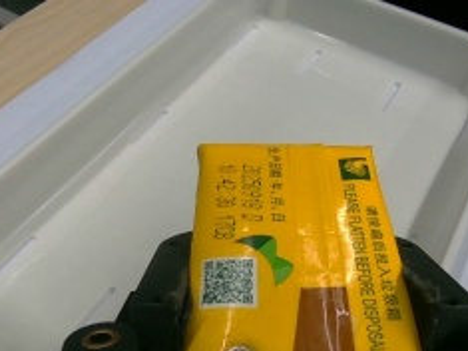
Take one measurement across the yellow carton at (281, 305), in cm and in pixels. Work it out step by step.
Physical span: about 4.0 cm
Opposite edges: (193, 303), (408, 308)
Span in pixels = sqrt((408 - 193)^2 + (308 - 303)^2) = 215 px
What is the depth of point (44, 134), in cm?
22.2
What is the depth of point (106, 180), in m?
0.25
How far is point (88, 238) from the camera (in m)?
0.23
